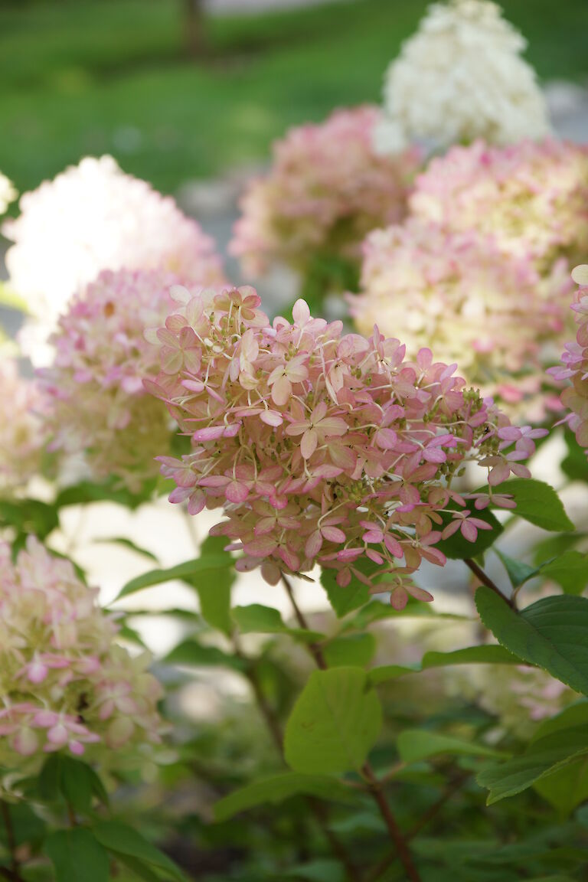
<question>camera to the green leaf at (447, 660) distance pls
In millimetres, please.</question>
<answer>around 725 millimetres</answer>
